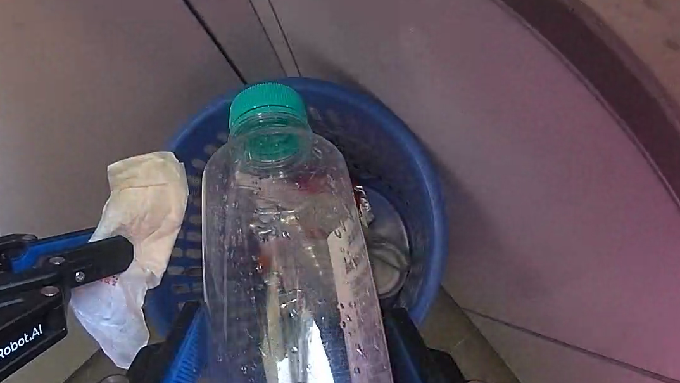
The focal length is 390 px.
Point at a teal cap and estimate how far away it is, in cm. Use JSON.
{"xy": [268, 96], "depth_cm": 14.1}
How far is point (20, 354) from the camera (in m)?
0.088
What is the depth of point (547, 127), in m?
0.119
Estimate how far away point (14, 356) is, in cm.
8.6
